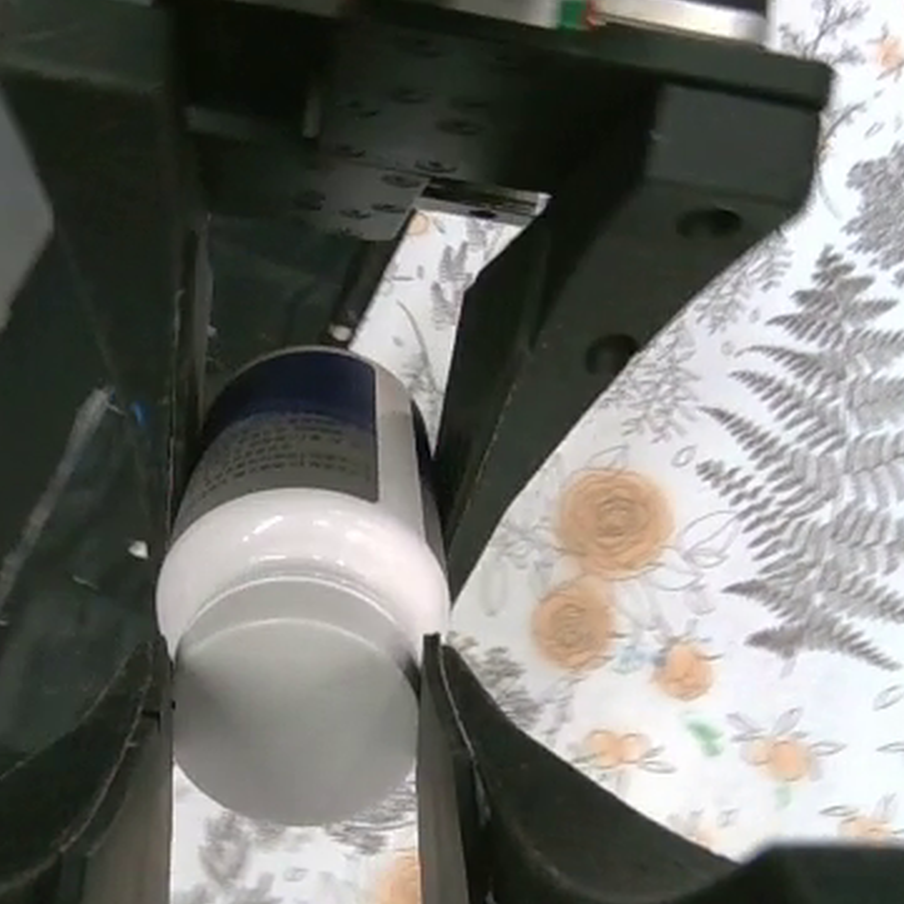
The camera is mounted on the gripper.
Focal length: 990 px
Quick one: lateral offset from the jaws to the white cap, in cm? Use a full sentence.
The lateral shift required before the jaws line up with the white cap is 0.2 centimeters to the left.
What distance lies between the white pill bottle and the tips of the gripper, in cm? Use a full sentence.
The straight-line distance between the gripper tips and the white pill bottle is 1.2 centimeters.
